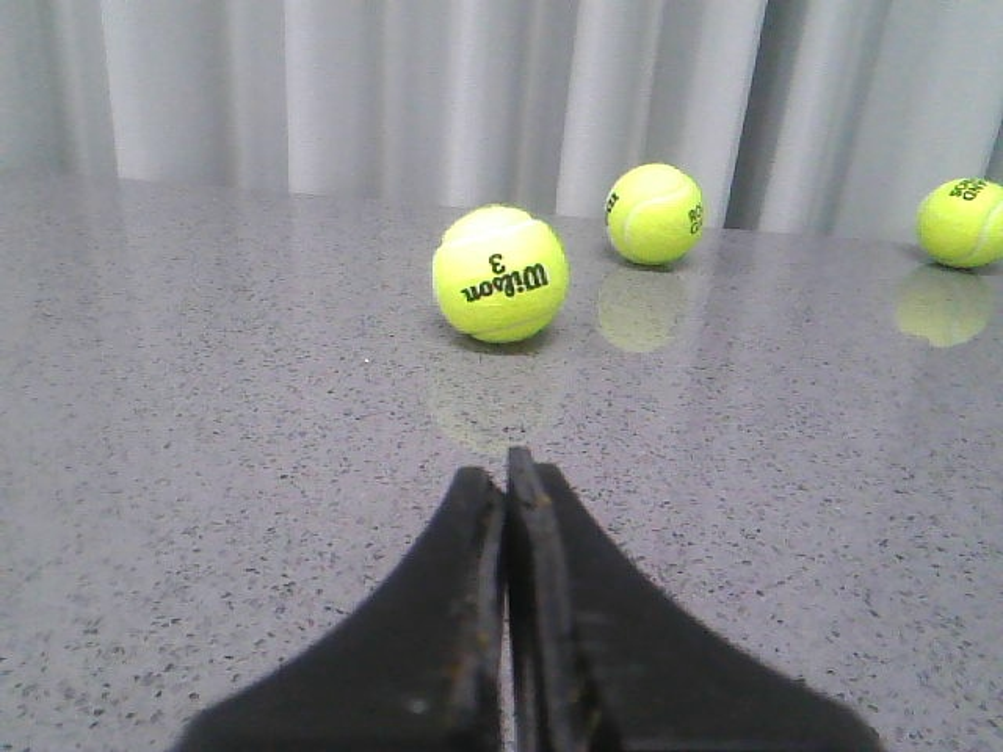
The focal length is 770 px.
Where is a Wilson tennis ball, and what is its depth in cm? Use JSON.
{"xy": [959, 218], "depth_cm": 53.5}
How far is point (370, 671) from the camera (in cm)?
6.1
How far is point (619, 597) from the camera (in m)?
0.075
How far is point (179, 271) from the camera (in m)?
0.454
